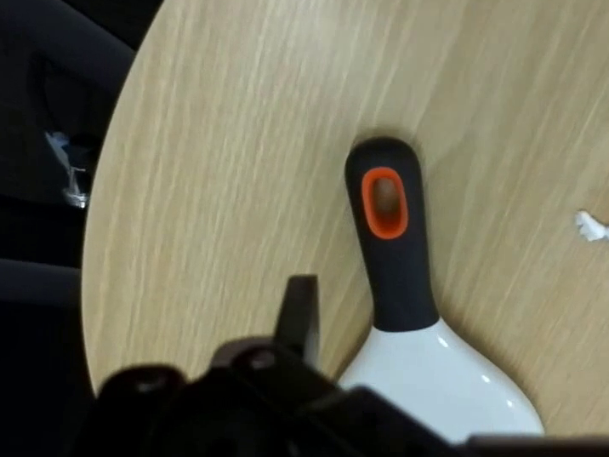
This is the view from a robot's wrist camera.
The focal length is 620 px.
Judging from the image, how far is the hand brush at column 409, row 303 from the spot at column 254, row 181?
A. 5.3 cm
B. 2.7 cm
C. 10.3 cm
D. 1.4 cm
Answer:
C
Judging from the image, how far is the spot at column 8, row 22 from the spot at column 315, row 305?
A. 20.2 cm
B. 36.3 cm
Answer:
B
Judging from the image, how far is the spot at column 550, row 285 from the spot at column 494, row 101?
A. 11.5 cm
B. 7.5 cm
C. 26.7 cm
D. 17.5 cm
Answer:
A
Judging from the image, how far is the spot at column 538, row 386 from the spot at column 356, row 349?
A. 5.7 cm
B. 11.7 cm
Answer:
B
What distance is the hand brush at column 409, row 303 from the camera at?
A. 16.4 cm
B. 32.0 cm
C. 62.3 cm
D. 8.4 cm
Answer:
B
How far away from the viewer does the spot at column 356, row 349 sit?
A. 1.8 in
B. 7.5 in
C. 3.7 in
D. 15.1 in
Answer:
D
